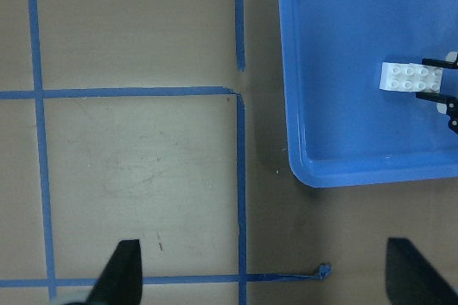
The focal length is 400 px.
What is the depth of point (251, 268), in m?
0.507
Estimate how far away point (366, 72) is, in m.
0.482
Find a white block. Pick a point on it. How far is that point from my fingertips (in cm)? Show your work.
Where the fingertips would meet: pixel (265, 242), depth ≈ 16.0 cm
White block: pixel (398, 76), depth ≈ 46.4 cm
Ahead = object depth − fingertip depth = 46.4 − 16.0 = 30.4 cm
Right of the fingertips ≈ 17.7 cm
Down from the fingertips ≈ -8.4 cm
Total distance = √(ahead² + right² + down²) = √(30.4² + 17.7² + (-8.4)²) = 36.2 cm
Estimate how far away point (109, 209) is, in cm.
49.6
